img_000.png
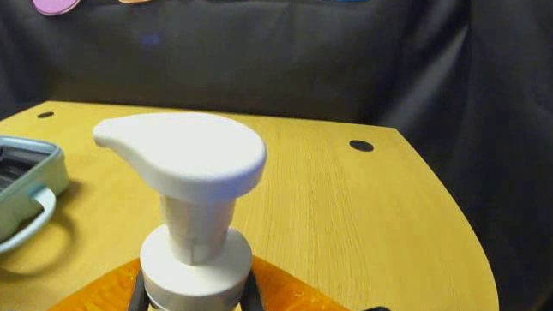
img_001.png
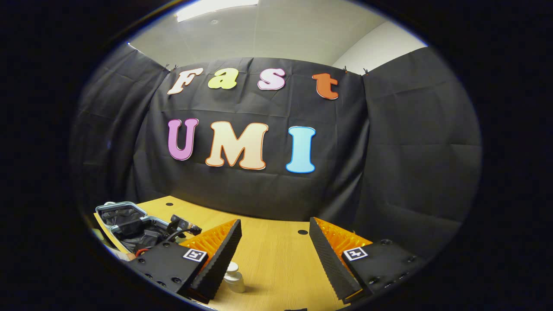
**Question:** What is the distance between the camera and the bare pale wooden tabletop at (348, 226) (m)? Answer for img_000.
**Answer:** 0.381

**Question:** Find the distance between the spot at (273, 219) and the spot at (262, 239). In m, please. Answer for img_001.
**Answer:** 0.248

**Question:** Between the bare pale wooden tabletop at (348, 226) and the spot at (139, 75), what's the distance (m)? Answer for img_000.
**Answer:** 0.678

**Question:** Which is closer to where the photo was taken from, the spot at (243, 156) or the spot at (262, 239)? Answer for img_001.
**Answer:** spot at (262, 239)

